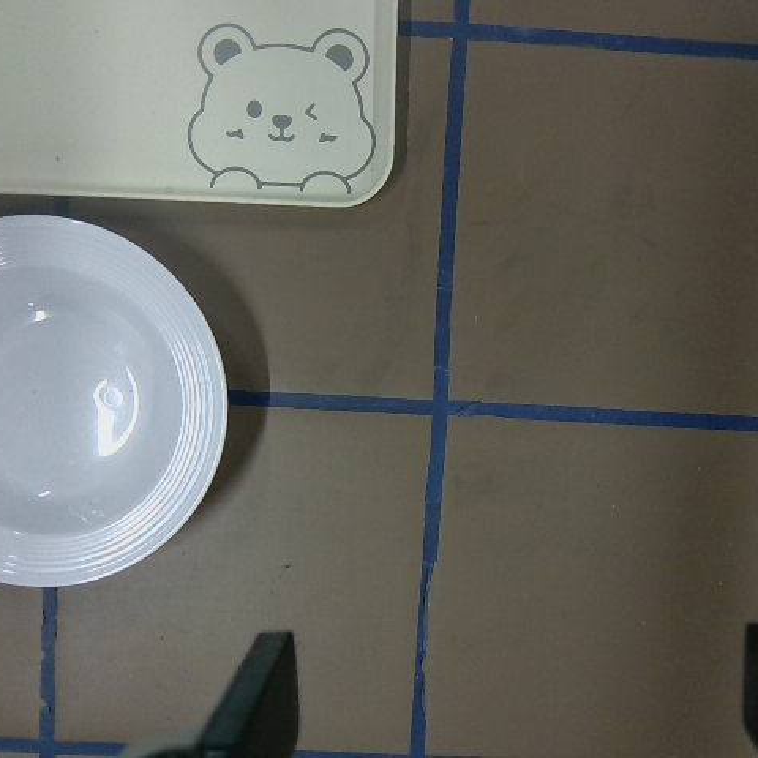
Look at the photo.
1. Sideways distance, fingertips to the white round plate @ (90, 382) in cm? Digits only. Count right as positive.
-24.9
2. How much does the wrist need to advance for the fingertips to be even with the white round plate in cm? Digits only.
30.8
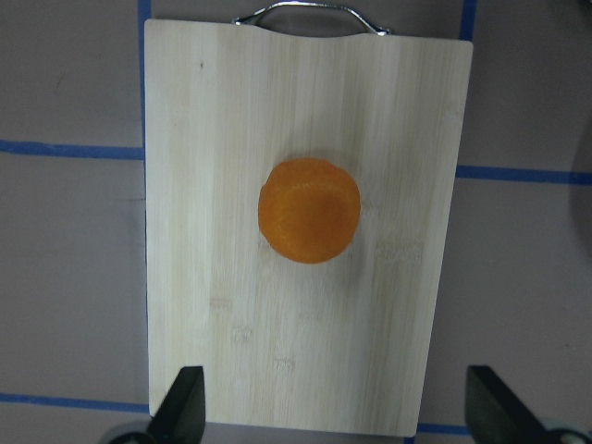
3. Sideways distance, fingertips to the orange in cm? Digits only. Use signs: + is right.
-0.6
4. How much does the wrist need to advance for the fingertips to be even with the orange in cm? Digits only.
10.2
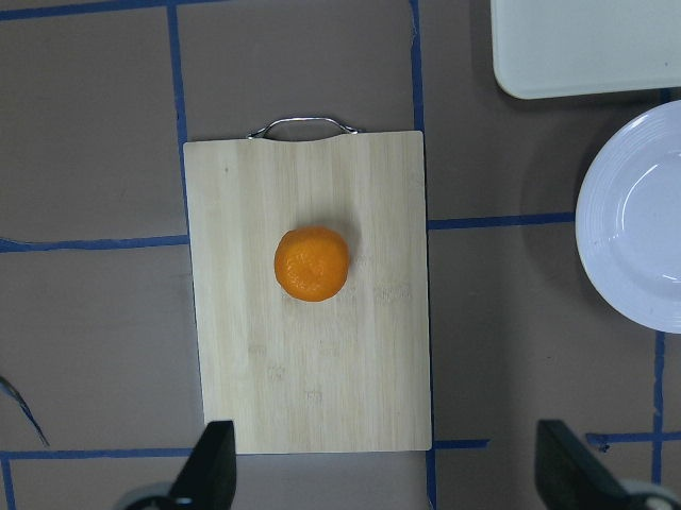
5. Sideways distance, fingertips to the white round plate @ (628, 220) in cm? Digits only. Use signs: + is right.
27.0
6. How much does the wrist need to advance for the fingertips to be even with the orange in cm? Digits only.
28.2
